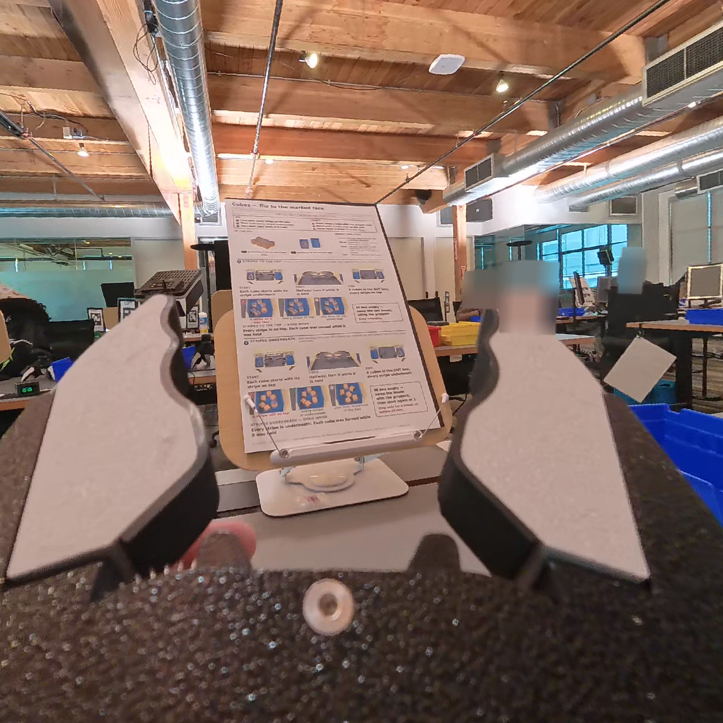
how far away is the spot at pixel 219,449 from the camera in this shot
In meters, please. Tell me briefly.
The depth is 1.8 m.
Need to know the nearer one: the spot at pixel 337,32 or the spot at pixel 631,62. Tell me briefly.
That's the spot at pixel 337,32.
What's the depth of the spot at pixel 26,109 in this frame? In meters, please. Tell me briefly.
Looks like 4.3 m.
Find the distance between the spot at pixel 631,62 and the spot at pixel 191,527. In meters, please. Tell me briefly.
About 5.4 m.
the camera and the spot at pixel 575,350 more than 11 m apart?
Nope
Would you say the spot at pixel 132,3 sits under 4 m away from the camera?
Yep
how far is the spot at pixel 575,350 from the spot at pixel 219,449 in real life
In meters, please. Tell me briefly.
approx 4.3 m
